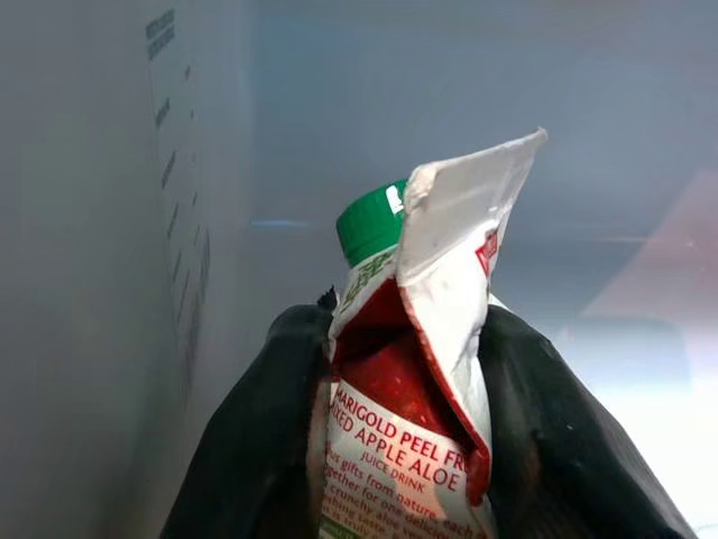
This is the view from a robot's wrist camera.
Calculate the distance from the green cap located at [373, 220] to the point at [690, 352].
Estimated: 24.1 cm.
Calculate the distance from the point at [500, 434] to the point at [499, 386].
Somewhere around 0.7 cm.
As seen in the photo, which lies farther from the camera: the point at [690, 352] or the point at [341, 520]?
The more distant is the point at [690, 352].
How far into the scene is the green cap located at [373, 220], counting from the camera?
Its depth is about 8.2 cm.
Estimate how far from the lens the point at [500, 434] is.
I'd estimate 6.5 cm.
